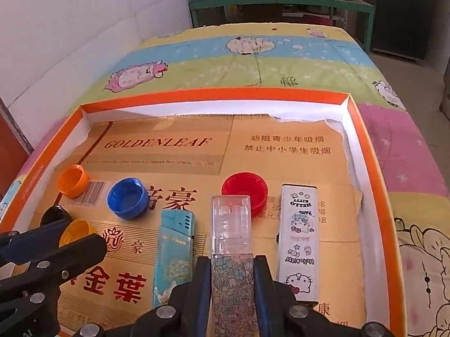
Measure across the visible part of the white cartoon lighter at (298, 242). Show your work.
Actual size: about 2.4 cm
Edge pixels: (278, 242), (319, 243)
Size in the image = sqrt((319 - 278)^2 + (243 - 242)^2) = 41 px
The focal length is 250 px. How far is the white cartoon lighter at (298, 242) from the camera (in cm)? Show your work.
Depth = focal length * actual size / size in the image = 250 * 2.4 / 41 = 14.6 cm
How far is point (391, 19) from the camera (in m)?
1.30
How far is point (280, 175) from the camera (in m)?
0.19
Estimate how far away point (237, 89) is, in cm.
22.0
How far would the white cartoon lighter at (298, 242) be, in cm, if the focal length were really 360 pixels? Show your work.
Depth = focal length * actual size / size in the image = 360 * 2.4 / 41 = 21.1 cm
